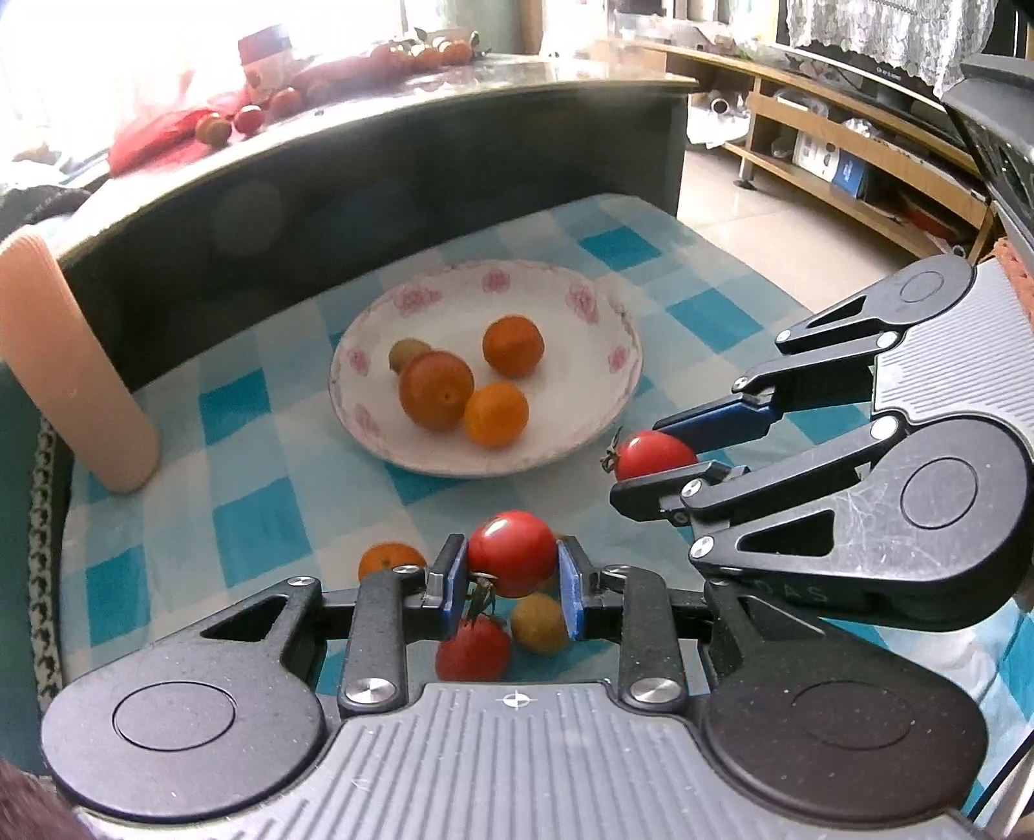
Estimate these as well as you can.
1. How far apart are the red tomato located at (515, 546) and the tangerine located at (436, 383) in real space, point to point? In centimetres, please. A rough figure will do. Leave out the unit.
13
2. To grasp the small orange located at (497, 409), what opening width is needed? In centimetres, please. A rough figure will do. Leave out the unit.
3
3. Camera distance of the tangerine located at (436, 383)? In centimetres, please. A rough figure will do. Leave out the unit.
24
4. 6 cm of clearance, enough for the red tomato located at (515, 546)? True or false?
true
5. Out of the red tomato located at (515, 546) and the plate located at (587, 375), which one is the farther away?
plate
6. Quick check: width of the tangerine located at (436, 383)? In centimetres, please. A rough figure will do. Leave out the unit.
4
